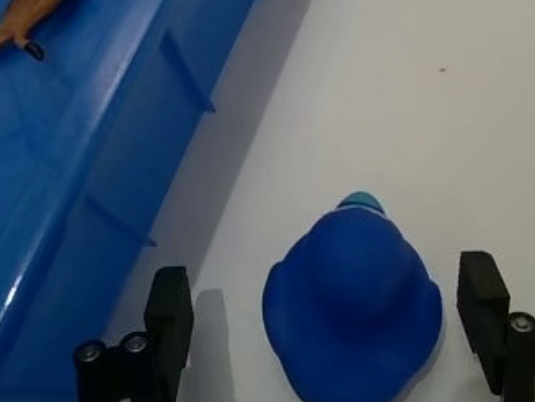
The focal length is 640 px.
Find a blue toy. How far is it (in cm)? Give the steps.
Location: (353, 312)
Edge pixels: (294, 244), (407, 386)
Apparent size = √((407 - 294)² + (386 - 244)²) = 181 px
Actual size ≈ 4.6 cm
Distance from the camera = focal length × actual size / apparent size = 640 × 4.6 / 181 = 16.3 cm
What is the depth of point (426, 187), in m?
0.200
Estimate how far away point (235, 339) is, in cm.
18.5
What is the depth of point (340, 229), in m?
0.153
